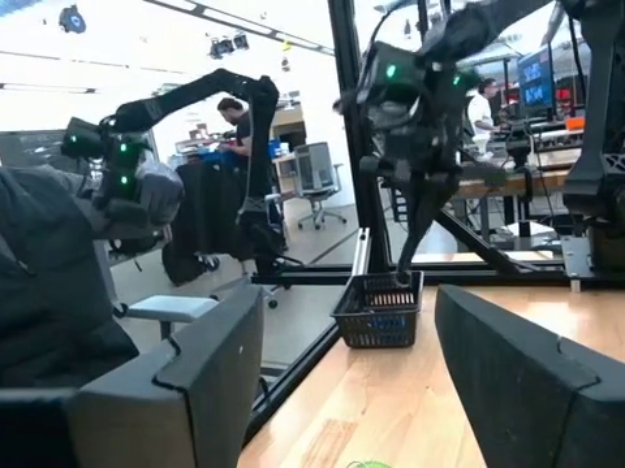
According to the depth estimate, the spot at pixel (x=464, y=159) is 0.5 meters from the camera.
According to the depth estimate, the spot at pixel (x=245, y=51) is 4.7 meters from the camera.
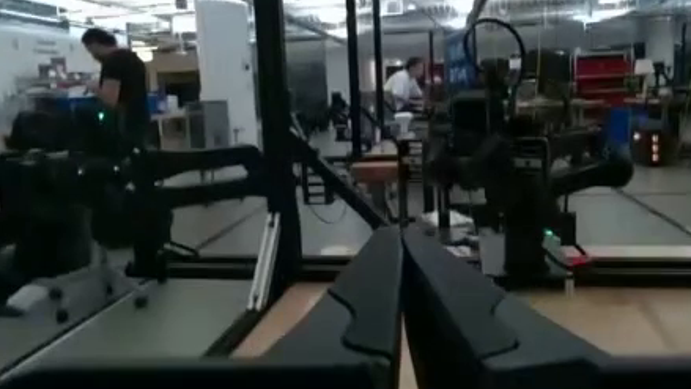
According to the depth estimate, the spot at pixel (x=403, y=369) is 0.5 meters from the camera.
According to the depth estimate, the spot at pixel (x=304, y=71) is 4.4 meters from the camera.
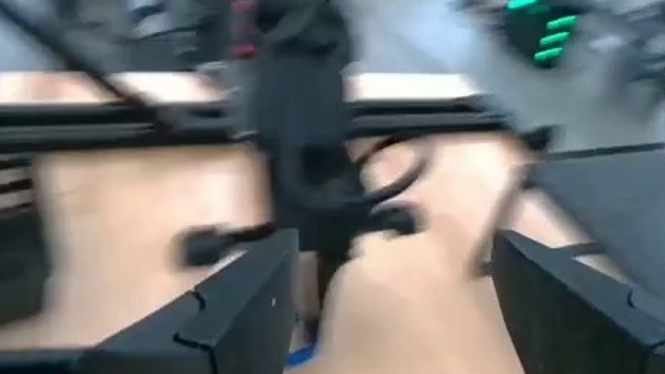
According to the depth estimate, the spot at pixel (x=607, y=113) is 2.8 meters from the camera.
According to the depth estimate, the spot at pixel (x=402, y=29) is 3.3 meters from the camera.
